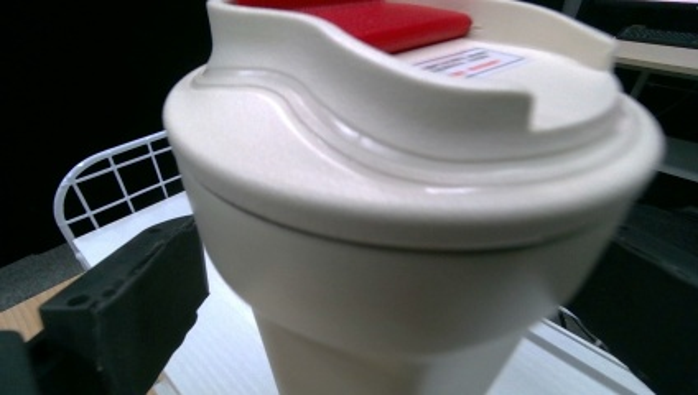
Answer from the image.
Estimate the camera's range to the spot at (688, 155). 1.40 m
Would you say the spot at (662, 101) lies more than 2 m from where the camera is? no
How far does the spot at (667, 213) sit from the spot at (662, 101)? 0.52 m
I'd like to know which is nearer the camera: the spot at (35, 308) or the spot at (667, 213). the spot at (35, 308)
Could you tell me how far apart the spot at (688, 155) and the spot at (697, 158) really are? 0.03 m
